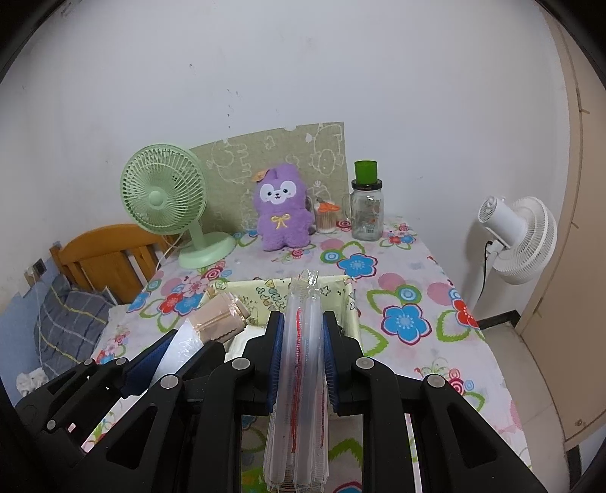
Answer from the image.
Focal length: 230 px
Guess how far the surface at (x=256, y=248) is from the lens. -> roughly 596 millimetres
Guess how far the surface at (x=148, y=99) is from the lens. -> roughly 460 millimetres
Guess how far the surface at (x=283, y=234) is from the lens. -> roughly 544 millimetres
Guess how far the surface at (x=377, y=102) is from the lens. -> roughly 486 millimetres
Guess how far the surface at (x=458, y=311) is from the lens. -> roughly 318 millimetres
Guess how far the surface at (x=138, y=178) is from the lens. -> roughly 383 millimetres
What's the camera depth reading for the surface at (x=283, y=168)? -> roughly 573 millimetres
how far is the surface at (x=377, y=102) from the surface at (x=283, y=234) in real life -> roughly 431 millimetres
